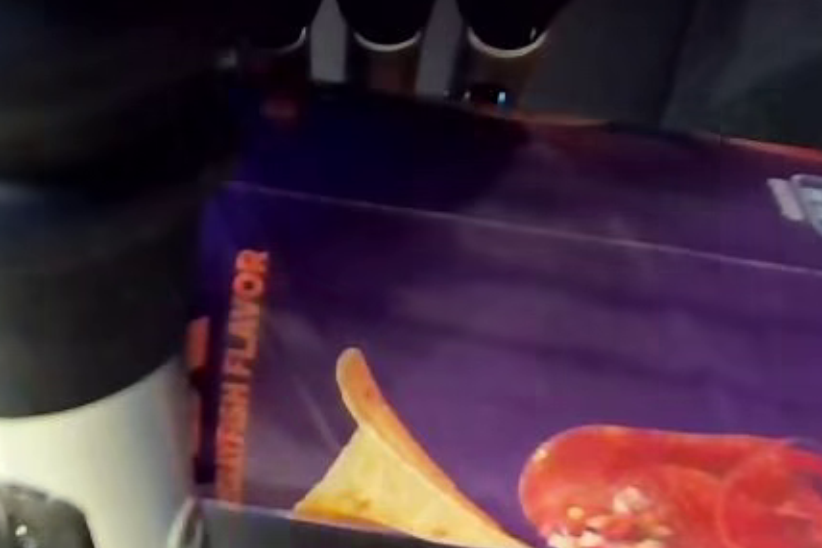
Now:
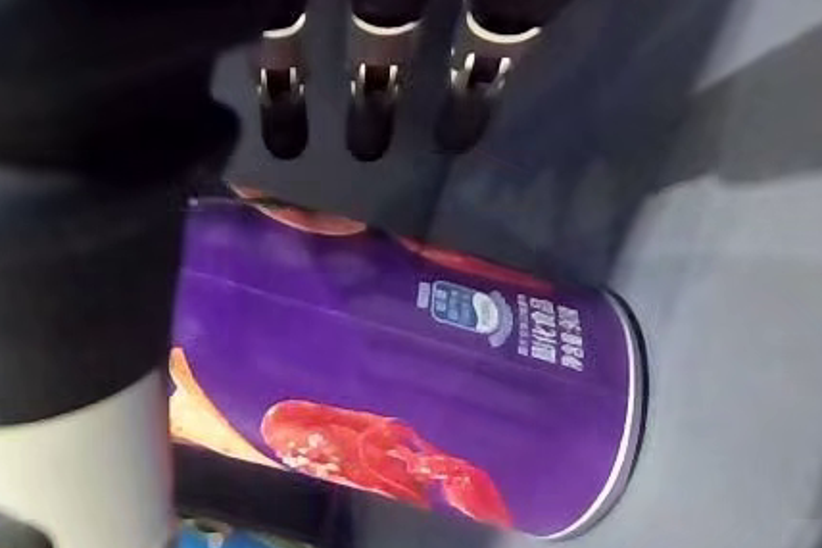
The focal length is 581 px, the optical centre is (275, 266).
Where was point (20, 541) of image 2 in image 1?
on the gripper
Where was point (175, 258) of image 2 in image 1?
on the gripper
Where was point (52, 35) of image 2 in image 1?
on the gripper
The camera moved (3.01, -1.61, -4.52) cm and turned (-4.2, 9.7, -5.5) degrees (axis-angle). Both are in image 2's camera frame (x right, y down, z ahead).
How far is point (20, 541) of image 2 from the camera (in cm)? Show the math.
Same point in image 1: it moves with the camera, so can't triangulate
Estimated depth ≈ 7.3 cm
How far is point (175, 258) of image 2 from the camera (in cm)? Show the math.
Same point in image 1: it moves with the camera, so can't triangulate
Estimated depth ≈ 6.5 cm
